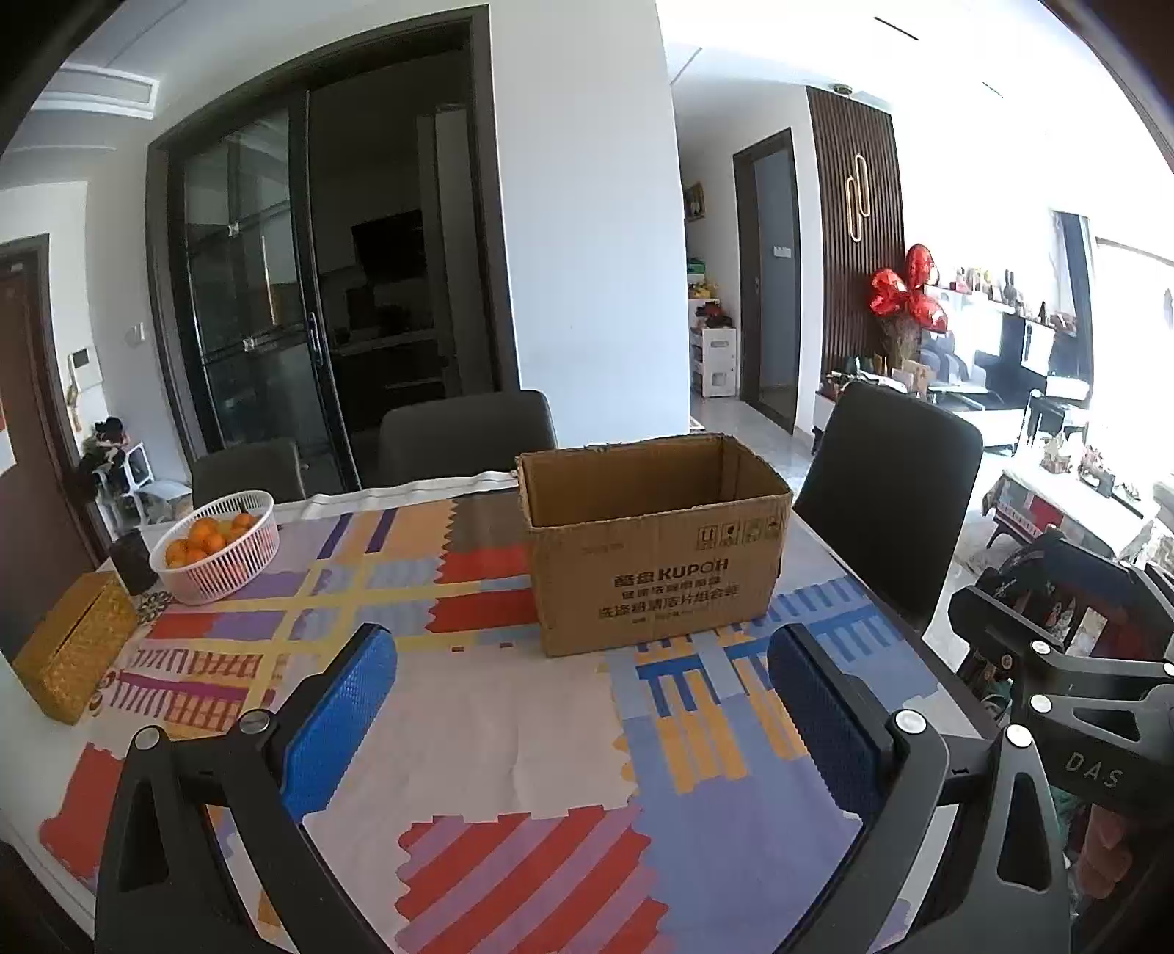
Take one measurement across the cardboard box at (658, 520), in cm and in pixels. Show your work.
Actual span ≈ 20.9 cm
Edges: (647, 439), (674, 637)
Apparent span = sqrt((674 - 647)^2 + (637 - 439)^2) = 200 px
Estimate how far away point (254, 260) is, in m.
1.250
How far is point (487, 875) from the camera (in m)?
0.226
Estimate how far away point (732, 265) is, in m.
3.256
